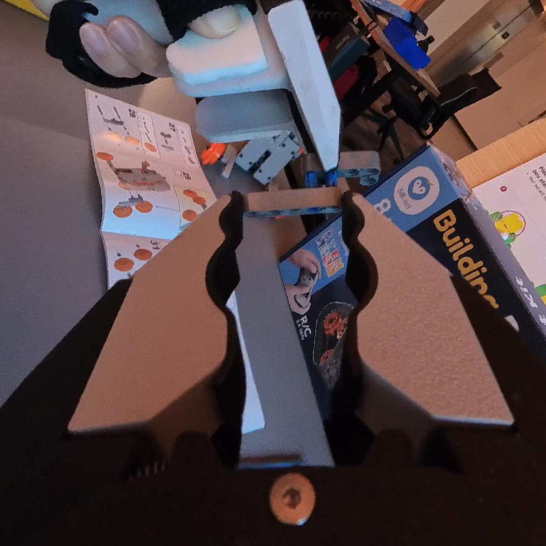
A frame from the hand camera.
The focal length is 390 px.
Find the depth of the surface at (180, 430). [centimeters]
I'd estimate 7.0 cm.
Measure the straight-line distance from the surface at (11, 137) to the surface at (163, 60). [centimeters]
That's roughly 22.1 cm.
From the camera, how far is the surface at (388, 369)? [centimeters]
Somewhere near 7.2 cm.
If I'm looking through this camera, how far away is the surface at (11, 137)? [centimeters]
The camera is 33.3 cm from the surface at (11, 137).
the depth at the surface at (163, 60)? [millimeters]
It's 186 mm away.
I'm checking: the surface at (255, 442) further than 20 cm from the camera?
yes
